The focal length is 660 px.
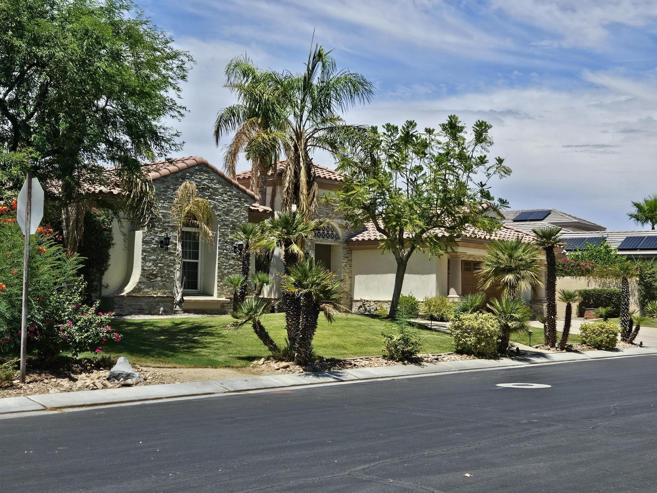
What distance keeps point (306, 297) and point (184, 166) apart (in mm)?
10334

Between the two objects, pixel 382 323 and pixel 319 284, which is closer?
pixel 319 284

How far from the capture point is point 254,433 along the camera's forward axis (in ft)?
27.9

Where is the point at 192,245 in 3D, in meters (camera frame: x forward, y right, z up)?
(24.17, -5.00, 0.05)

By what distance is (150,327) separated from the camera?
19.1 meters

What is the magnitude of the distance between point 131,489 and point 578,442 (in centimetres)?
537

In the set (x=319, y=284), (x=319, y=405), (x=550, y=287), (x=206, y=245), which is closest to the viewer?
(x=319, y=405)

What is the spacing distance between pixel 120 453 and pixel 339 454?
8.02ft

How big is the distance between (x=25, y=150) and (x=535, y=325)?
22.2 m

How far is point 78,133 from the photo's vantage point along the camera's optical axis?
15.1m

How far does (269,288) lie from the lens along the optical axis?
1027 inches

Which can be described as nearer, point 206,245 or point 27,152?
point 27,152

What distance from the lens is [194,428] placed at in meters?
8.87

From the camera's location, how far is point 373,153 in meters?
24.0

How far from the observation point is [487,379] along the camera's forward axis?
48.8 ft

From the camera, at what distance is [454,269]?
29156mm

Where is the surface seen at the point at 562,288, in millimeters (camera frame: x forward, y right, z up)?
(34281, 12262, -2208)

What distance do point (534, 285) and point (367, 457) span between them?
28.3 metres

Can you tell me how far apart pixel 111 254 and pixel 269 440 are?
51.1 feet

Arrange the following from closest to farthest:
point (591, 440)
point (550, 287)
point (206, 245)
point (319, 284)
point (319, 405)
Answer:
1. point (591, 440)
2. point (319, 405)
3. point (319, 284)
4. point (550, 287)
5. point (206, 245)

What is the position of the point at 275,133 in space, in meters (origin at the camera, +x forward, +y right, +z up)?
(21.14, -1.72, 3.63)

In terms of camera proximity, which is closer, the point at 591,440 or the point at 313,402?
the point at 591,440

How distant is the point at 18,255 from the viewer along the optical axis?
12492mm
